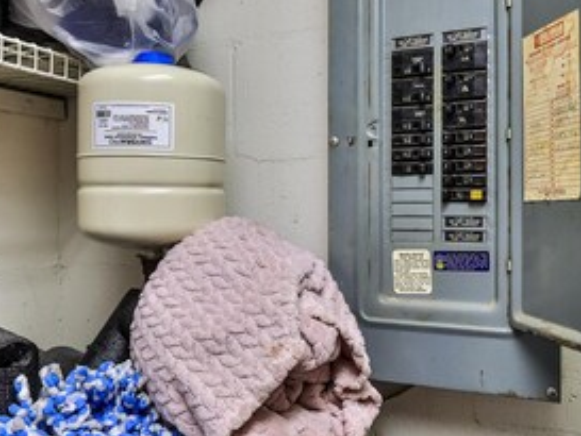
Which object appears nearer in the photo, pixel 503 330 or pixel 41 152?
pixel 503 330

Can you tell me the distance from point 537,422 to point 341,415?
12.9 inches

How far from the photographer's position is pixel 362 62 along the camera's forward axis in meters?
0.96

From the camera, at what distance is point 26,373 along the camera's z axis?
0.81 meters

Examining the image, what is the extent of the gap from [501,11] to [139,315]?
0.67m

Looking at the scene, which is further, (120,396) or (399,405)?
(399,405)

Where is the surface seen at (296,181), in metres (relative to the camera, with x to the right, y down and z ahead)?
(0.01, -0.07, 1.09)

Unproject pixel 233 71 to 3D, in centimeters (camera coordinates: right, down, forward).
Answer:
(-11, -28, 114)

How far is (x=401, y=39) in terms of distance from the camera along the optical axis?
94 cm

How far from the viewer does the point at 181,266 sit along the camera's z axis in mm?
840

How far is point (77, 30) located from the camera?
941 millimetres

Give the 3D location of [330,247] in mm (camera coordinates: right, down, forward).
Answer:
(70, 49, 1005)

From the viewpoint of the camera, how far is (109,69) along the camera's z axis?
904 millimetres

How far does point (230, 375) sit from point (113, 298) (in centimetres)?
59

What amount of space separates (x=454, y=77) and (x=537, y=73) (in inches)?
5.0

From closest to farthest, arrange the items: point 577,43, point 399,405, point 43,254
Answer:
point 577,43, point 399,405, point 43,254

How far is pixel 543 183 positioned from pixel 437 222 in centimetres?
17

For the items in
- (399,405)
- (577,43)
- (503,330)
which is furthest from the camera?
(399,405)

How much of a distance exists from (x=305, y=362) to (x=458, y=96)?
45 cm

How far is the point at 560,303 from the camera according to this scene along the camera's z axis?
0.76 m

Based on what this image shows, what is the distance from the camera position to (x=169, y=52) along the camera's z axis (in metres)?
0.98

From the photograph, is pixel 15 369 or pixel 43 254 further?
pixel 43 254

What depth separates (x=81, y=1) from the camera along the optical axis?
0.94 m
